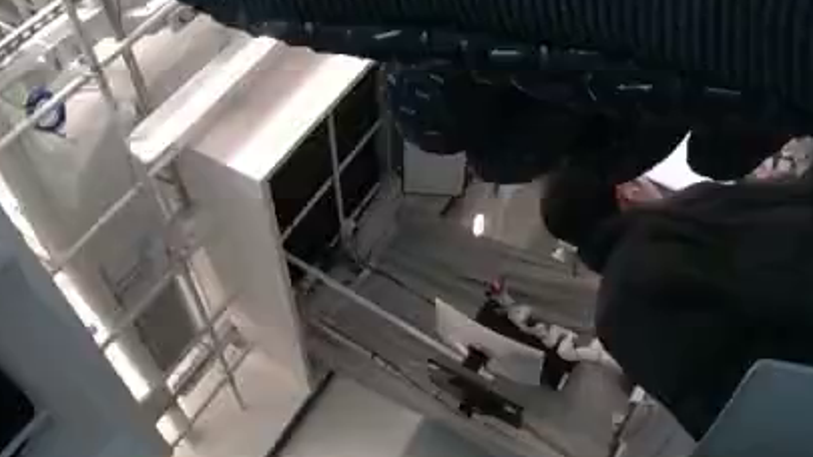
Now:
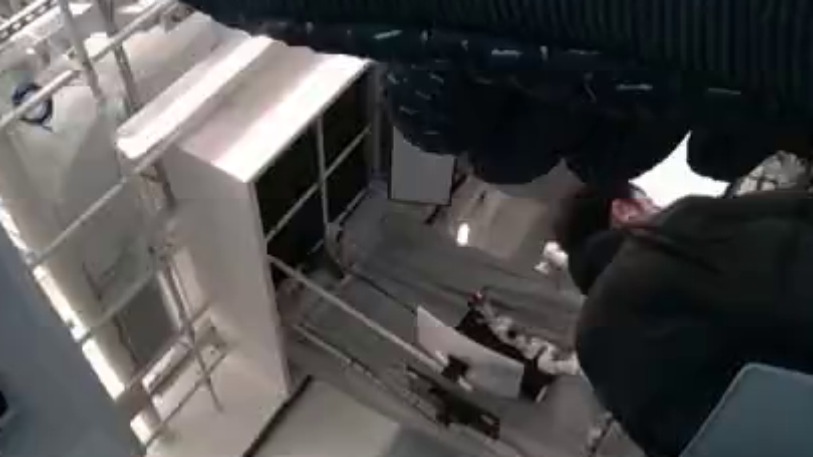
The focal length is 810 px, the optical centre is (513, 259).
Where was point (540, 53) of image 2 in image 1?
on the gripper
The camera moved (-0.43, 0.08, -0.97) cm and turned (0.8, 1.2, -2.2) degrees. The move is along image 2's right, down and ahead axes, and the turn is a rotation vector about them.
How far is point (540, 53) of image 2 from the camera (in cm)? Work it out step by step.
In image 1: it moves with the camera, so can't triangulate
Depth by eye ≈ 7.9 cm
